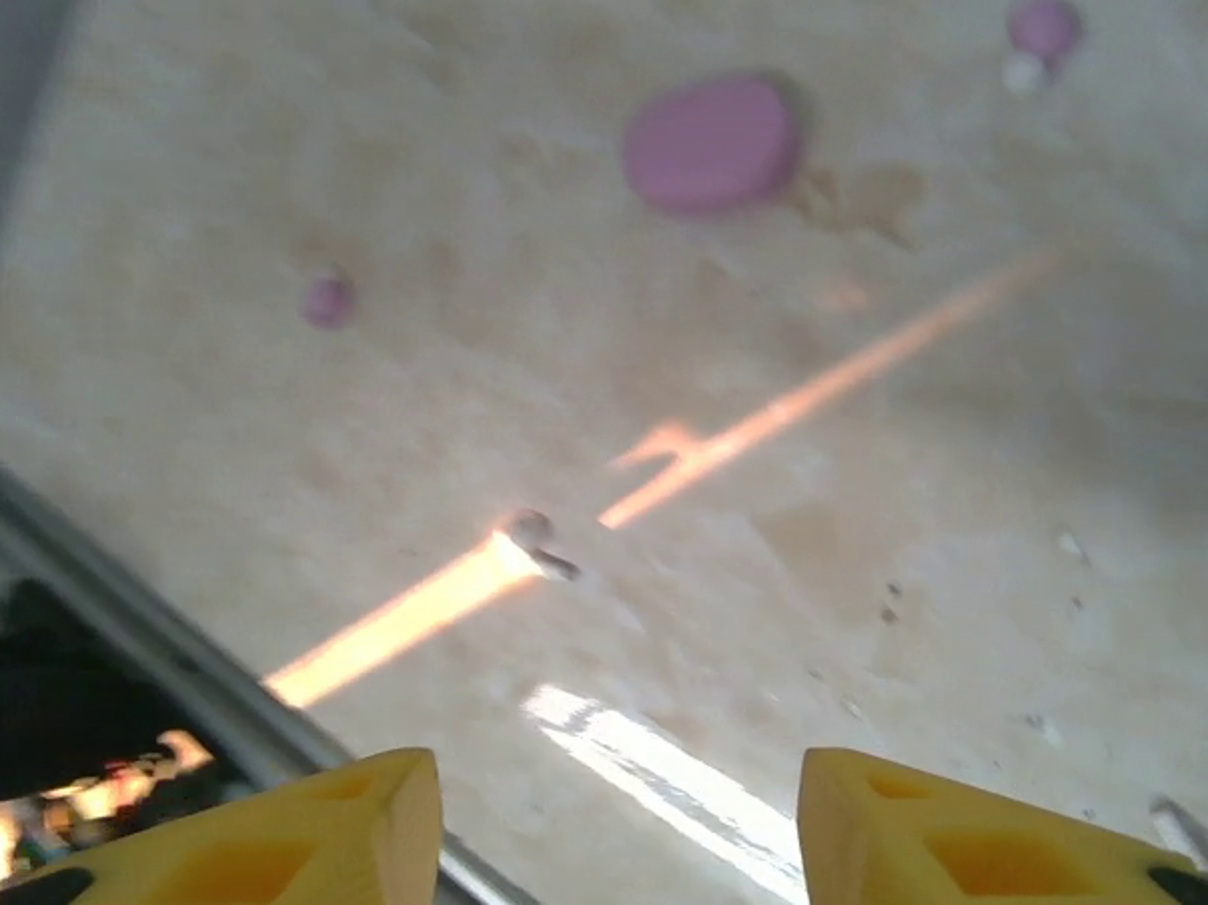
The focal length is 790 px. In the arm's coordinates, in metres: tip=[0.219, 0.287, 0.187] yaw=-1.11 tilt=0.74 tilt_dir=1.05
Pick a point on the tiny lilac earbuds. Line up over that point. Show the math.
Tiny lilac earbuds: at (329, 299)
Where the gripper would land: (868, 670)
Gap right in the image ≈ -0.224 m
Gap up in the image ≈ 0.159 m
Image right, in the arm's axes = (cos(yaw), sin(yaw)) = (cos(-1.11), sin(-1.11)) = (0.445, -0.896)
Image up, in the arm's axes = (-sin(yaw), cos(yaw)) = (0.896, 0.445)
Move = gap right × image right + gap up × image up = -0.224 × (0.445, -0.896) + 0.159 × (0.896, 0.445) = (0.043, 0.271) m
New position = tip + move = (0.219, 0.287) + (0.043, 0.271) = (0.262, 0.558) m
Distance to move = √(0.043² + 0.271²) = 0.274 m
Lined up before the move (within 0.02 m)? 0.274 ≥ 0.02, so no
